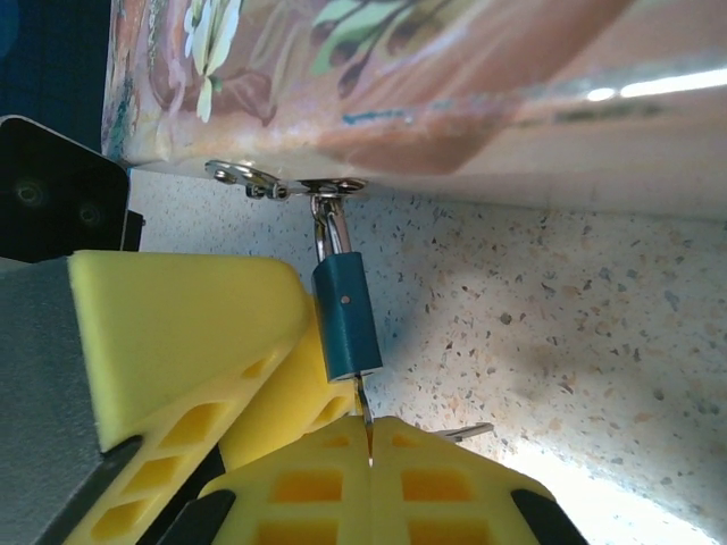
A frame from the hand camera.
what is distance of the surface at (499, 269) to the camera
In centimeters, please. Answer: 13.0 cm or so.
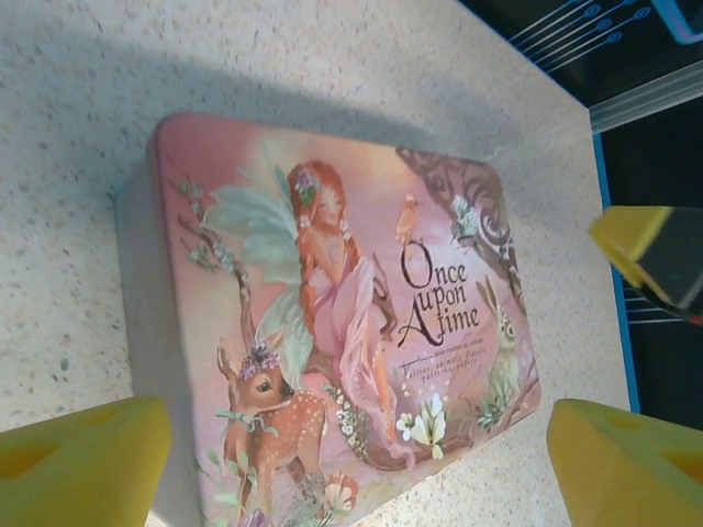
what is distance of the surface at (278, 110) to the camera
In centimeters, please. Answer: 30.3 cm or so.
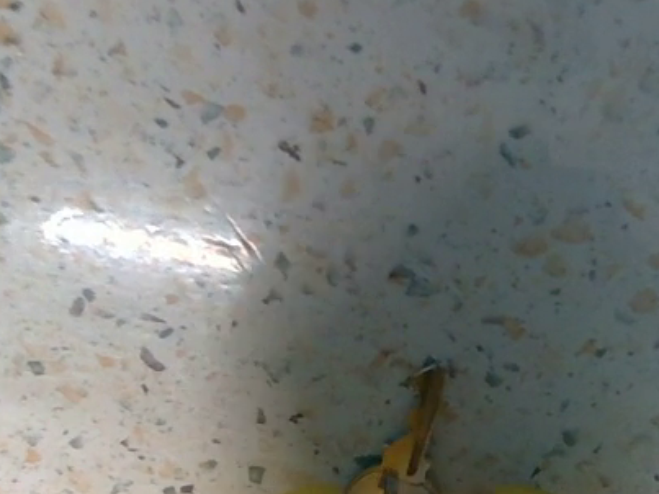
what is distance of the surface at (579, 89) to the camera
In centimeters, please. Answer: 6.8 cm or so.
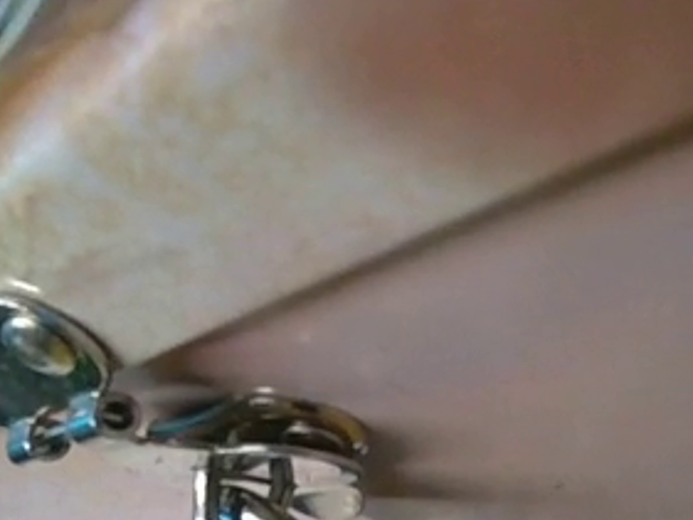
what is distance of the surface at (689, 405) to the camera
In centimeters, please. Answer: 6.8 cm or so.
